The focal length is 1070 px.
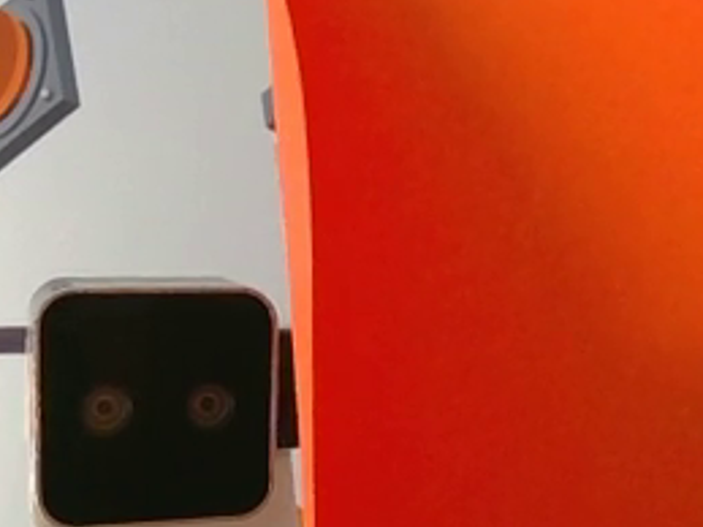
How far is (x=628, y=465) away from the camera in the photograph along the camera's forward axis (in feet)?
0.346

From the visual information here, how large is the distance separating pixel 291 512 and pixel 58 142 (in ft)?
1.591

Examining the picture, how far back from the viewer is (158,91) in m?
0.641

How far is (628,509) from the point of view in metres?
0.106

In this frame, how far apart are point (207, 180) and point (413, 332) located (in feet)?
1.820

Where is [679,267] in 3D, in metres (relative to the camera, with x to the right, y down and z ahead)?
(0.031, 0.001, 0.103)

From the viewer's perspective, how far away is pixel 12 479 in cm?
65.8

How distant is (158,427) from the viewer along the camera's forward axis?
0.625 feet

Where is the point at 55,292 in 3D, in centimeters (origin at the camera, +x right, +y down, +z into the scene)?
(-5.1, 0.5, 18.5)

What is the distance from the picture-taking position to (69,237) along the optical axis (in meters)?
0.644

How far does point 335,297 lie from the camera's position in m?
0.099

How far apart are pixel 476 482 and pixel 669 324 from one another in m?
0.024

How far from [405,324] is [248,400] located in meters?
0.100

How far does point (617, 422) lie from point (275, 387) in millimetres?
101

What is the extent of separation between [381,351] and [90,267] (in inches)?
22.45

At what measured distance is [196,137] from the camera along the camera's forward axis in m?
0.643

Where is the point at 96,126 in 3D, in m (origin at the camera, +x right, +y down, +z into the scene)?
(-0.152, -0.081, 0.641)

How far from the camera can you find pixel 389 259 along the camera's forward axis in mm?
100
